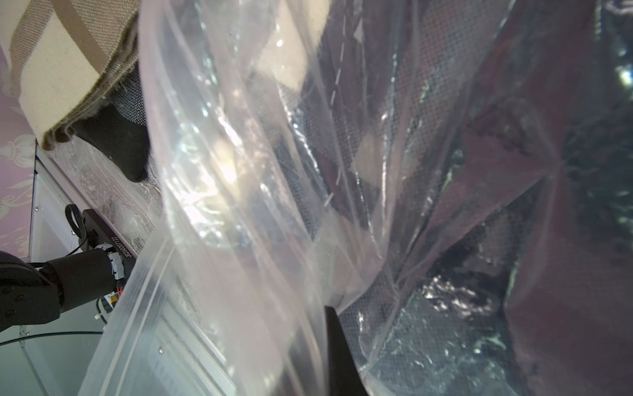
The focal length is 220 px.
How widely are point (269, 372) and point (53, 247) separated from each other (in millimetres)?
477

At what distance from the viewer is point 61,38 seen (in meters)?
0.19

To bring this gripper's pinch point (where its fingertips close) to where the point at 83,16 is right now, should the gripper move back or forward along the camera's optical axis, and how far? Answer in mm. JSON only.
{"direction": "forward", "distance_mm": 82}

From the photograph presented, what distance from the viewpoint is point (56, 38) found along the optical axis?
19.0cm

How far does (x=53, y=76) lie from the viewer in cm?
20.9

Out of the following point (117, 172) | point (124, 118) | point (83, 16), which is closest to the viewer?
point (83, 16)

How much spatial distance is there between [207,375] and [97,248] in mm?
219

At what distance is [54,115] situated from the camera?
0.767 feet

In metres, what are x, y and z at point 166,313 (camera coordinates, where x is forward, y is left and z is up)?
(0.285, 0.191, -0.141)

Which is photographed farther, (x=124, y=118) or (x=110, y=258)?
(x=110, y=258)

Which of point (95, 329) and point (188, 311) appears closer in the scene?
point (188, 311)

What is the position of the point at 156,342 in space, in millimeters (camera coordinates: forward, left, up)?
(301, 216, -184)

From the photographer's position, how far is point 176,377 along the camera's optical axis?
0.29 meters

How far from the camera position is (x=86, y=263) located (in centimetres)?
28.7

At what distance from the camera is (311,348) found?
0.08m

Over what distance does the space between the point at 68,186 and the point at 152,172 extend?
0.729 ft

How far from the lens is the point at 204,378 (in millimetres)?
268

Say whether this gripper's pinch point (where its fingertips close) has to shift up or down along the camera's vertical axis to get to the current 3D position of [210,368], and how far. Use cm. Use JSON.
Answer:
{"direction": "down", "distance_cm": 13.9}

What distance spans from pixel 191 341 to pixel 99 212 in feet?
0.76

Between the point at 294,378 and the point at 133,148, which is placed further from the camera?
the point at 133,148

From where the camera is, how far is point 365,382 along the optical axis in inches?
7.06

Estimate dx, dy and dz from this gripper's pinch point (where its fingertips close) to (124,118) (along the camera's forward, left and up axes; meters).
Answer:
(0.154, 0.215, 0.132)

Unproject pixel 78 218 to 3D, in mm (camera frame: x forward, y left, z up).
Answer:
(337, 361, -33)

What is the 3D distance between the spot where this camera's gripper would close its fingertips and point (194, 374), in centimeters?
28.2

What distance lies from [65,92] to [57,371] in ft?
1.84

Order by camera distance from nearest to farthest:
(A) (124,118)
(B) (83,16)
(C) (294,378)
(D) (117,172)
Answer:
(C) (294,378) → (B) (83,16) → (A) (124,118) → (D) (117,172)

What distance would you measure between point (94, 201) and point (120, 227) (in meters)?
0.07
